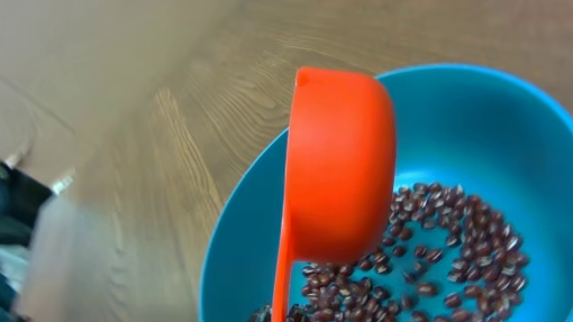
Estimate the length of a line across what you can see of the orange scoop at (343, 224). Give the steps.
True size ≈ 2.9 cm
Edge pixels: (282, 218), (383, 228)
Apparent size = sqrt((383 - 282)^2 + (228 - 218)^2) = 101 px
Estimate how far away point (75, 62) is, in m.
0.77
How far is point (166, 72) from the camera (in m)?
0.85
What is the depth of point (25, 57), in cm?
73.1
